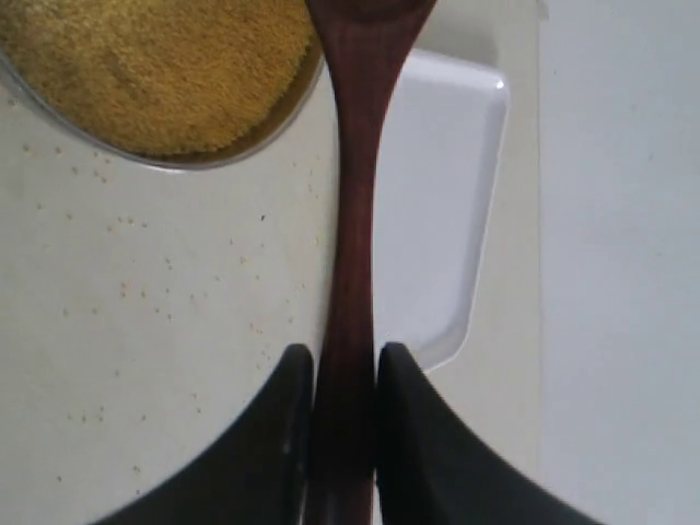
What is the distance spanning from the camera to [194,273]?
28.6 centimetres

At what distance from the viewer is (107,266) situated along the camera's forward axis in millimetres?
249

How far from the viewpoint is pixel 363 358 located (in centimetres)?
10.1

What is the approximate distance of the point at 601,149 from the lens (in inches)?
20.57

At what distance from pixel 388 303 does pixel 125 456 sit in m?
0.22

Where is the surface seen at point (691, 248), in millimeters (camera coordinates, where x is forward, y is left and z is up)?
(512, -324, -9)

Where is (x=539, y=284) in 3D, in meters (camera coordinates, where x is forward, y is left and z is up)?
(0.668, -0.237, -0.056)

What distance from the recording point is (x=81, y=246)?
23.9 centimetres

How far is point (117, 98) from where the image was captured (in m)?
0.18

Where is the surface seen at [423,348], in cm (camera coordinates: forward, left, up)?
(48.7, -6.9, -9.9)

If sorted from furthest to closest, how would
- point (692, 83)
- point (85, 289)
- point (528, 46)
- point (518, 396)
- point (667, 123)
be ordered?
point (518, 396) > point (528, 46) > point (667, 123) > point (692, 83) > point (85, 289)

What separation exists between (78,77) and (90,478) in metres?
0.20

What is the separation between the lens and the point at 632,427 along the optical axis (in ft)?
2.24

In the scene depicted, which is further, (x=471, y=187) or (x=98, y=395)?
(x=471, y=187)

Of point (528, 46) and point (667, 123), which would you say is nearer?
point (667, 123)

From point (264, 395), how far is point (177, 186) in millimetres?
195

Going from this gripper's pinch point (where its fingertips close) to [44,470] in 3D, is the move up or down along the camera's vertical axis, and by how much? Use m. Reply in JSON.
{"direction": "down", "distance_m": 0.075}

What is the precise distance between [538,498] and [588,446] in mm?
810

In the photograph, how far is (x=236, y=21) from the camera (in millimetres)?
221

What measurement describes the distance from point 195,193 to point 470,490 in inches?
9.20

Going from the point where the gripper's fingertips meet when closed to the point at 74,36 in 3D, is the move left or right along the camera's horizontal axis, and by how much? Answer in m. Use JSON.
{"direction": "left", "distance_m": 0.086}

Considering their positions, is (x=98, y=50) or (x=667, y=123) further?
(x=667, y=123)

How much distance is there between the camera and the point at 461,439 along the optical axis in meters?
0.08

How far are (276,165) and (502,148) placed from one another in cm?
27.8

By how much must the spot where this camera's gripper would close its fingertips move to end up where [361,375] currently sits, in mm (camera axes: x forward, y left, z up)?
(-20, -3, 6)

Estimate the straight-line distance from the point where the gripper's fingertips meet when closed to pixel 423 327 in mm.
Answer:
368

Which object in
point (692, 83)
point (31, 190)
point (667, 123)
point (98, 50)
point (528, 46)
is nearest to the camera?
point (98, 50)
